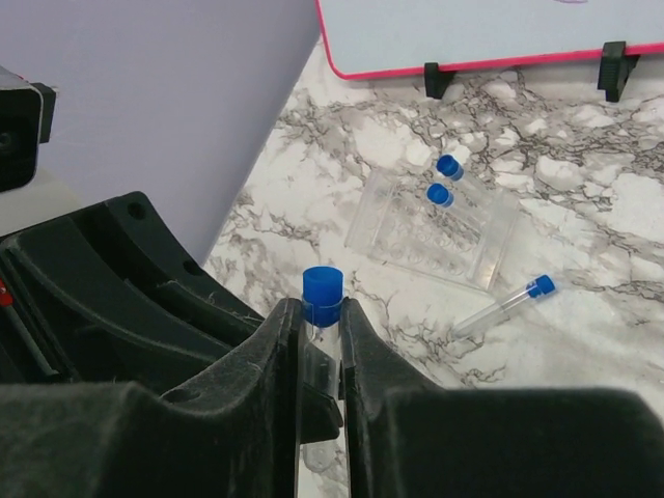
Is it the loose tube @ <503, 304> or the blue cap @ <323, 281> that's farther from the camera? the loose tube
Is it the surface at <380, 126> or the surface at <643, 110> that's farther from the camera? the surface at <380, 126>
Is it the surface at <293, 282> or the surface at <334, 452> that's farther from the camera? the surface at <293, 282>
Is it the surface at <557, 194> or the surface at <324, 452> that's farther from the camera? the surface at <324, 452>
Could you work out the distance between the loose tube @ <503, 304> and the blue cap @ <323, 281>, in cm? roughly 23.8 centimeters
